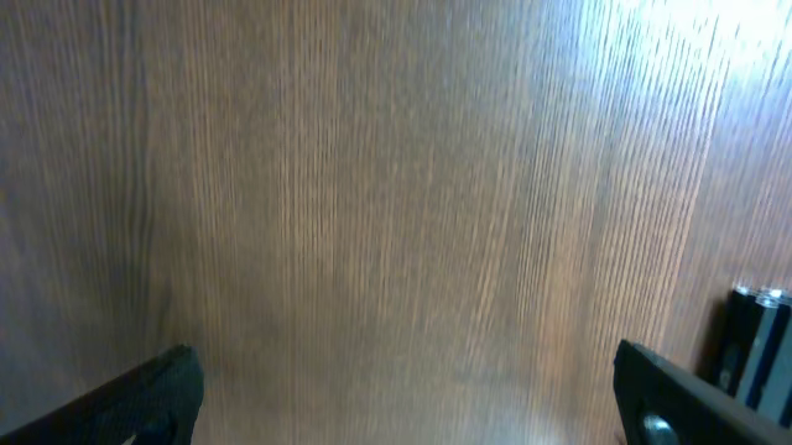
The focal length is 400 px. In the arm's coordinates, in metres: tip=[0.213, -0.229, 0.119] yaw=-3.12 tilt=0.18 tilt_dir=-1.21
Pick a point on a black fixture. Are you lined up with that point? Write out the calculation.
Black fixture: pixel (749, 352)
Where the gripper would land: (408, 224)
Error right in the picture ≈ 0.183 m
Error up in the picture ≈ -0.062 m
Picture right, in the arm's axes = (cos(yaw), sin(yaw)) = (cos(-3.12), sin(-3.12)) = (-1.000, -0.022)
Picture up, in the arm's axes = (-sin(yaw), cos(yaw)) = (0.022, -1.000)
Move = error right × picture right + error up × picture up = 0.183 × (-1.000, -0.022) + (-0.062) × (0.022, -1.000) = (-0.184, 0.058) m
Target = tip + move = (0.213, -0.229) + (-0.184, 0.058) = (0.029, -0.171) m
Length of the move = √((-0.184)² + 0.058²) = 0.193 m
Lined up (within 0.02 m)? 0.193 ≥ 0.02, so no
